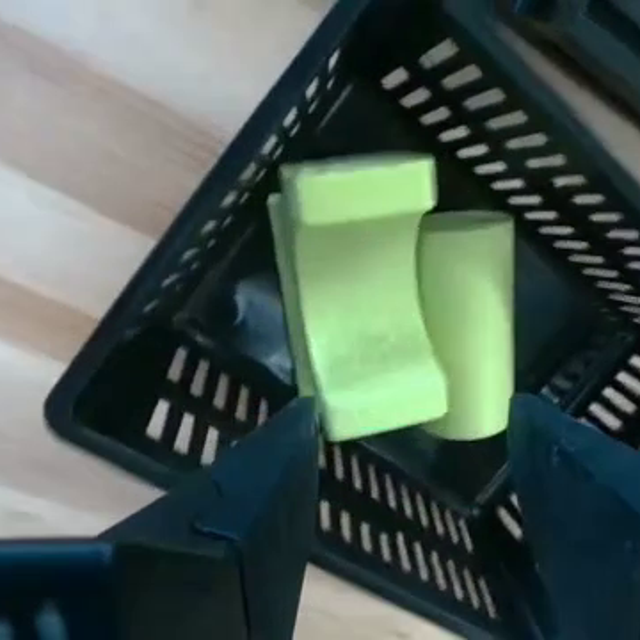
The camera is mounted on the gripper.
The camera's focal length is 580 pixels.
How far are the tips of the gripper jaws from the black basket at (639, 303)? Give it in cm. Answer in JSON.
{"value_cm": 9.9}
